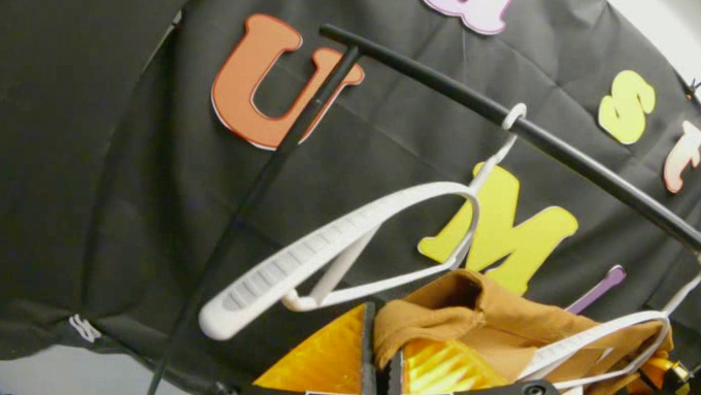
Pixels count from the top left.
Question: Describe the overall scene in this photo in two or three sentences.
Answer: White hangers hang from a black metal rack in front of a dark fabric backdrop decorated with colourful cut-out letters. A piece of brown cloth is near one of the hangers. The yellow-orange fingers of a gripper reach in from the bottom edge.

Question: Work out how far the point at (597, 176) is from the camera's viewpoint.
Answer: 0.188m

Question: Please tell me the depth of the point at (381, 356) as seen from the camera.
Answer: 0.098m

Question: the depth at the rail at (552, 146)?
Answer: 0.205m

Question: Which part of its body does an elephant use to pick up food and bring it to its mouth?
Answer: An elephant uses its trunk.

Question: Is the point at (129, 56) in excess of 0.4m from the lens? Write 1 for yes and 0 for no.
Answer: 1

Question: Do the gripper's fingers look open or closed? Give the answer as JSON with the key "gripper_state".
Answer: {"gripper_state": "open"}

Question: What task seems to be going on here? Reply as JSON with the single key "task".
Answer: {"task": "handling a brown garment at a clothes rack with white hangers"}

